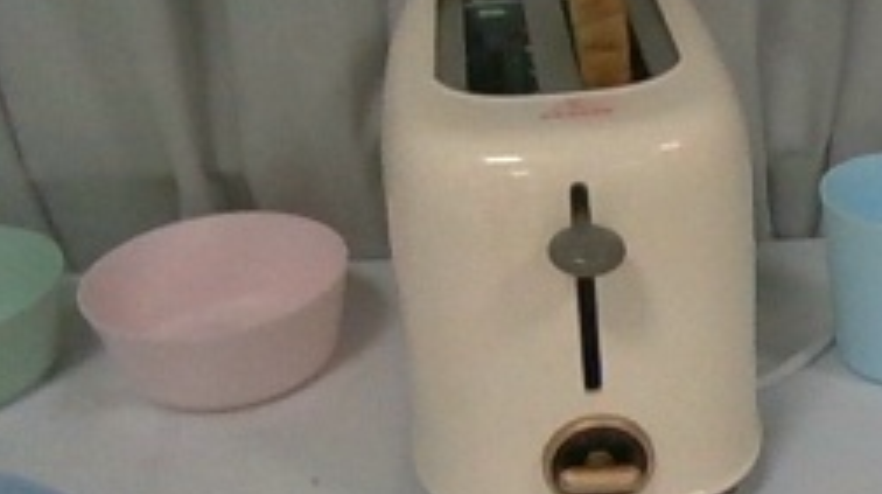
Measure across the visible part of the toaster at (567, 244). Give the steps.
Real size: about 12.2 cm
Edge pixels: (393, 256), (750, 232)
Size in the image = sqrt((750 - 393)^2 + (256 - 232)^2) = 358 px
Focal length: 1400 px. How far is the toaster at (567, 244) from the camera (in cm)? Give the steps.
Depth = focal length * real size / size in the image = 1400 * 12.2 / 358 = 47.7 cm
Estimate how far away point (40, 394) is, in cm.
62.8
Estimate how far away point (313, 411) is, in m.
0.607
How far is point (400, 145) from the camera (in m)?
0.465
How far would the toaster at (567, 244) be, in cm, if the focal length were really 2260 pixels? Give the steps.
Depth = focal length * real size / size in the image = 2260 * 12.2 / 358 = 77.0 cm
